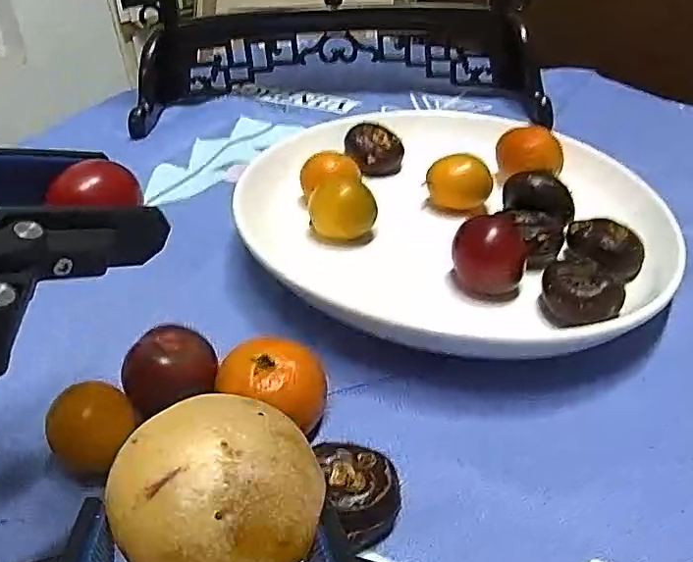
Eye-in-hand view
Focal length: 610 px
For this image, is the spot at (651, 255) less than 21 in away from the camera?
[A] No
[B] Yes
B

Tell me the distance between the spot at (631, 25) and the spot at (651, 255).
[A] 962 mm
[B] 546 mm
A

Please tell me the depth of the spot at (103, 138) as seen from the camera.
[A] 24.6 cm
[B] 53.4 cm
B

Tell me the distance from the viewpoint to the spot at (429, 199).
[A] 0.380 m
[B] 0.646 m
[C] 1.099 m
A

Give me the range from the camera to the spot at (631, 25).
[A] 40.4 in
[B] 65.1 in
A

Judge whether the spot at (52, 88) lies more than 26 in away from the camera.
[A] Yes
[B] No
A

